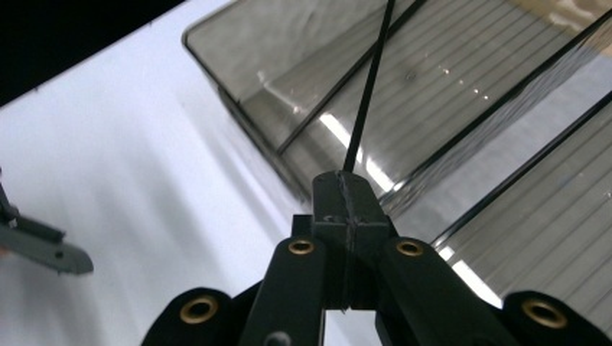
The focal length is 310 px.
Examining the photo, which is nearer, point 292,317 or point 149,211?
point 292,317

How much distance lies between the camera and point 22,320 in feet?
0.700

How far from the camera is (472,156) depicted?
20.7 centimetres

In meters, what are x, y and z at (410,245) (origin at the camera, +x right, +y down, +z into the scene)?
(0.024, 0.017, 0.073)

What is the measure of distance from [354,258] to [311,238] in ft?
0.042

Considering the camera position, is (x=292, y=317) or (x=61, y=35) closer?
(x=292, y=317)

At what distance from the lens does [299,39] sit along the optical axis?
0.818 feet

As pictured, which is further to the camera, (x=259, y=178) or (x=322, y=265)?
(x=259, y=178)

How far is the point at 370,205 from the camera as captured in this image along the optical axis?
8.4 centimetres

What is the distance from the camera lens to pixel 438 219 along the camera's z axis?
19.5 centimetres

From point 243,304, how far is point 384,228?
1.44 inches

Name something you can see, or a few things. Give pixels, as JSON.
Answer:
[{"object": "black chopstick", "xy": [365, 108]}]

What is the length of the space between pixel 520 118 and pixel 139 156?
28.7 cm

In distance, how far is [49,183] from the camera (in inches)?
10.20

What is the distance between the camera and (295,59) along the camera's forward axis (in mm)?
260

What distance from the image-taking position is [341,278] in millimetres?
78

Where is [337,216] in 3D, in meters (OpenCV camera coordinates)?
(0.008, 0.011, 0.079)

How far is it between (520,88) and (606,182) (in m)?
0.107
